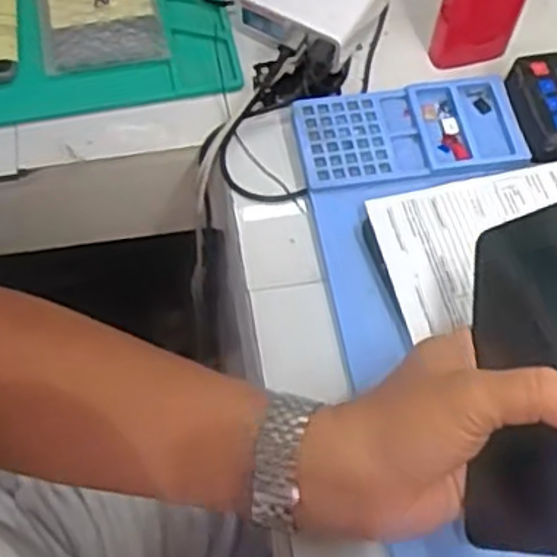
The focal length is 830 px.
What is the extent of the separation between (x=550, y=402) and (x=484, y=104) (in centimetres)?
27.3

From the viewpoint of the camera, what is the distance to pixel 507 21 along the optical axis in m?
0.580

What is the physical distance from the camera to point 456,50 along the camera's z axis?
60.0cm

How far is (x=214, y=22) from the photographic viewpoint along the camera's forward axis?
0.603 meters

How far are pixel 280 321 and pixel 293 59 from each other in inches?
7.47

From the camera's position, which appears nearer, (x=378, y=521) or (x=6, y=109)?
(x=378, y=521)

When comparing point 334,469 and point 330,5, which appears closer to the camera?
point 334,469

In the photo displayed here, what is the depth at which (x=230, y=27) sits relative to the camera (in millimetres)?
607

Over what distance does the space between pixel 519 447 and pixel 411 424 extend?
61mm

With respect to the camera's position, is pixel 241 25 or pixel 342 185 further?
pixel 241 25

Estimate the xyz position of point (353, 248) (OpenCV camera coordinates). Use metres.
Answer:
(0.047, -0.019, 0.516)

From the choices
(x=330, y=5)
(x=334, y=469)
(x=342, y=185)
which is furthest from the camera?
(x=330, y=5)

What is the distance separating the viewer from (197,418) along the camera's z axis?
0.409 metres

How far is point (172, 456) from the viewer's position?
0.414 m

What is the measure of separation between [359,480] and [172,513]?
0.279 m

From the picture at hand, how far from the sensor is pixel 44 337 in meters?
0.437

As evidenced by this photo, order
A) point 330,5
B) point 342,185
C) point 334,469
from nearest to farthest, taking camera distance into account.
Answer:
point 334,469
point 342,185
point 330,5

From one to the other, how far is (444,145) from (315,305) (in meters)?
0.141

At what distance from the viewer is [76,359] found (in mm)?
428

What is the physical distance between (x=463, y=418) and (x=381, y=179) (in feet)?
0.696

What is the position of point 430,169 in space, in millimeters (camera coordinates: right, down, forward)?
(100, -72, 544)

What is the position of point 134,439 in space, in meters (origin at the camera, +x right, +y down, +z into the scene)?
(-0.071, 0.078, 0.416)

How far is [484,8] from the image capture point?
57.3 cm
